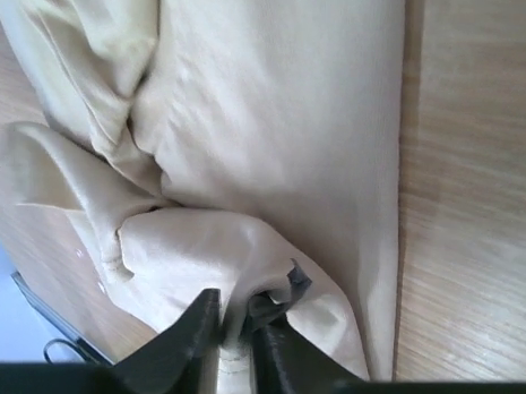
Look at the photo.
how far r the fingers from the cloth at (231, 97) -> 0.067 m
